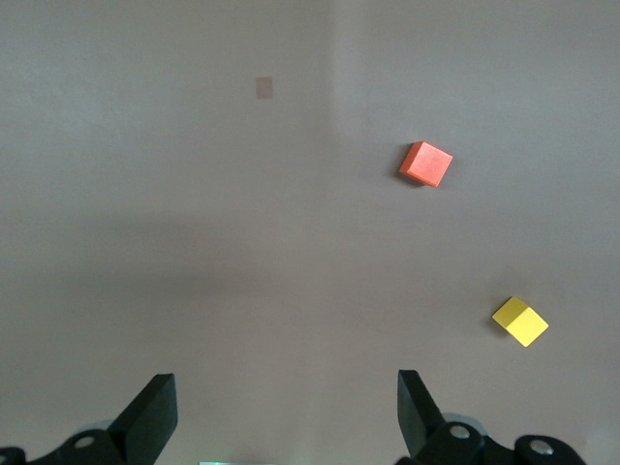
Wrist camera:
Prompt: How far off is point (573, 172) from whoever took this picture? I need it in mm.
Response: approximately 576 mm

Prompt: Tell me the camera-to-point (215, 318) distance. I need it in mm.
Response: approximately 610 mm

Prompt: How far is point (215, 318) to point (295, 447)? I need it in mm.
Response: approximately 278 mm

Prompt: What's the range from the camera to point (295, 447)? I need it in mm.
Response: approximately 663 mm

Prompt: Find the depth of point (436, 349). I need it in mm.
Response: approximately 630 mm

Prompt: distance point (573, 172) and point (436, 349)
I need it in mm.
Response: approximately 352 mm

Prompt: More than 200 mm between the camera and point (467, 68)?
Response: yes

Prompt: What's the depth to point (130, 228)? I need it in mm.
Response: approximately 577 mm

